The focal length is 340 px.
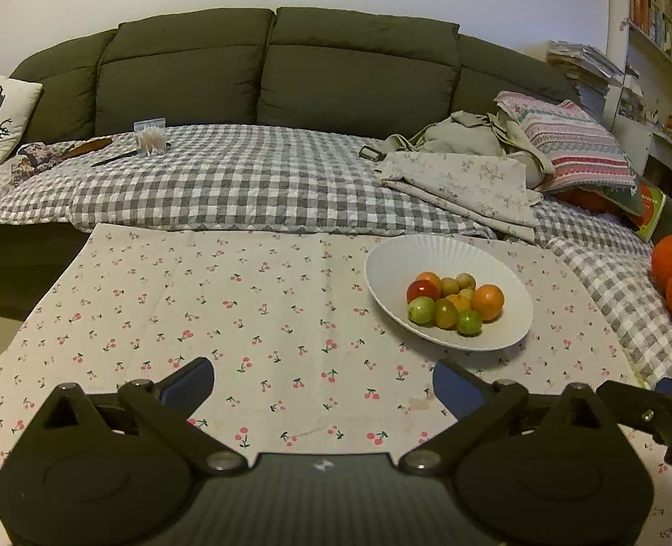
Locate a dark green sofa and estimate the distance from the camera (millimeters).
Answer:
(354, 71), 867 millimeters

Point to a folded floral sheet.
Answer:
[458, 185]

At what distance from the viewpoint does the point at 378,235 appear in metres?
0.518

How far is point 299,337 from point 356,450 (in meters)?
0.136

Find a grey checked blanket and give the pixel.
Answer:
(246,185)

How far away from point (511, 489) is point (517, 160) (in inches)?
29.14

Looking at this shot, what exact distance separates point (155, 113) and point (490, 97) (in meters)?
1.055

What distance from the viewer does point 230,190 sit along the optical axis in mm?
506

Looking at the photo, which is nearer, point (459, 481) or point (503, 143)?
point (459, 481)

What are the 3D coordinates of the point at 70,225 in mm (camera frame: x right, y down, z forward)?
(-475, -90, 465)

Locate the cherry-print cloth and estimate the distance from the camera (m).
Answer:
(246, 321), 0.357 m

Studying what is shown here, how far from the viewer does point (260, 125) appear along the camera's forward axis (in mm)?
881

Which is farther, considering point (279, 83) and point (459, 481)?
point (279, 83)

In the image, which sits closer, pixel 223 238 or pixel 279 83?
pixel 223 238

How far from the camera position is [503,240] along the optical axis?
56.0 centimetres

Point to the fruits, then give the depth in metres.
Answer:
(455,301), 0.368 metres

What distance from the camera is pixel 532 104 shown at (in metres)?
0.692

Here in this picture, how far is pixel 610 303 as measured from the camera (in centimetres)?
38.5

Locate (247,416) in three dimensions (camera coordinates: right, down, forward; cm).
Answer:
(-7.5, 12.2, 26.2)

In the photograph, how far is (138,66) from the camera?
811 mm

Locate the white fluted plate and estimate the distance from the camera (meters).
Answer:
(423,253), 0.452 meters

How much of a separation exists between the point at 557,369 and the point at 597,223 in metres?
0.513

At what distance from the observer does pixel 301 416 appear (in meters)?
0.268
